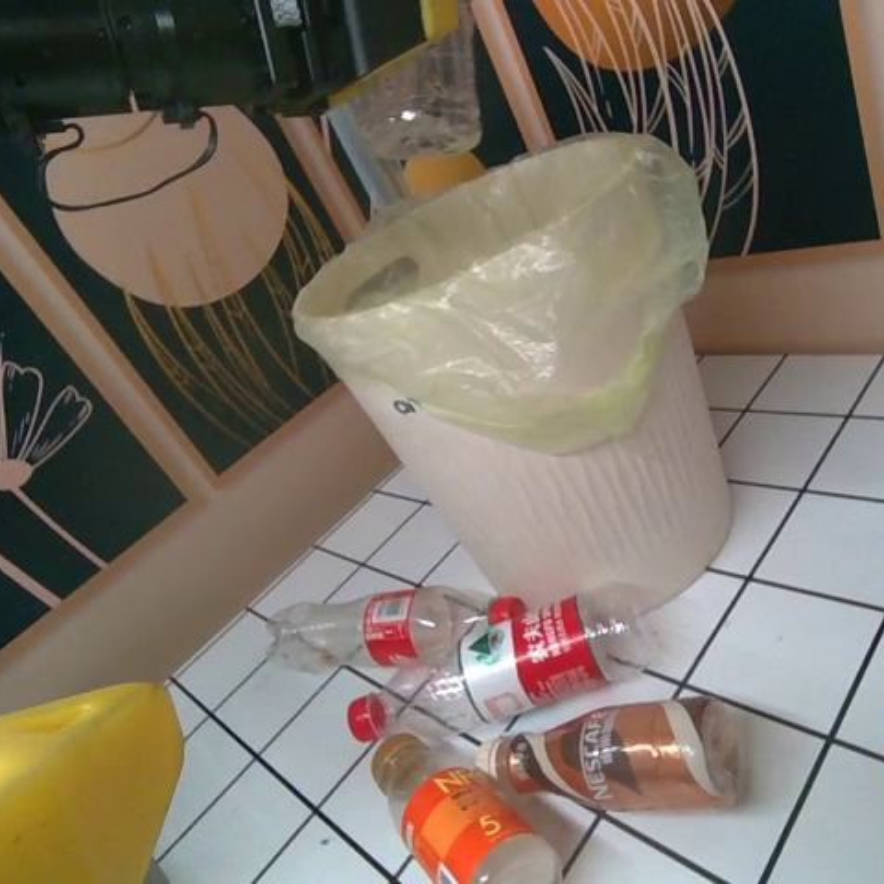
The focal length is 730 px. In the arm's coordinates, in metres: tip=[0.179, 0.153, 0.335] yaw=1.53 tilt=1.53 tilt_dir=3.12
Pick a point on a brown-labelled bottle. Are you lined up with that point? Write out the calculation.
Brown-labelled bottle: pixel (638, 756)
Going straight down, the gripper lands: below the picture
Gap right in the picture ~ -0.045 m
Gap up in the picture ~ 0.196 m
Picture right, in the arm's axes = (cos(yaw), sin(yaw)) = (cos(1.53), sin(1.53)) = (0.041, 0.999)
Picture up, in the arm's axes = (-sin(yaw), cos(yaw)) = (-0.999, 0.041)
Move = gap right * picture right + gap up * picture up = -0.045 * (0.041, 0.999) + 0.196 * (-0.999, 0.041) = (-0.198, -0.037) m
Goal = tip + move = (0.179, 0.153) + (-0.198, -0.037) = (-0.019, 0.116) m
Distance to move = sqrt((-0.198)**2 + (-0.037)**2) = 0.201 m
Lined up (within 0.02 m)? 0.201 >= 0.02, so no
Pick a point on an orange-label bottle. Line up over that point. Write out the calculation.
Orange-label bottle: pixel (453, 818)
Going straight down, the gripper lands: below the picture
Gap right in the picture ~ -0.153 m
Gap up in the picture ~ 0.185 m
Picture right, in the arm's axes = (cos(yaw), sin(yaw)) = (cos(1.53), sin(1.53)) = (0.041, 0.999)
Picture up, in the arm's axes = (-sin(yaw), cos(yaw)) = (-0.999, 0.041)
Move = gap right * picture right + gap up * picture up = -0.153 * (0.041, 0.999) + 0.185 * (-0.999, 0.041) = (-0.191, -0.145) m
Goal = tip + move = (0.179, 0.153) + (-0.191, -0.145) = (-0.012, 0.008) m
Distance to move = sqrt((-0.191)**2 + (-0.145)**2) = 0.240 m
Lined up to begin with (within 0.02 m)? 0.240 >= 0.02, so no
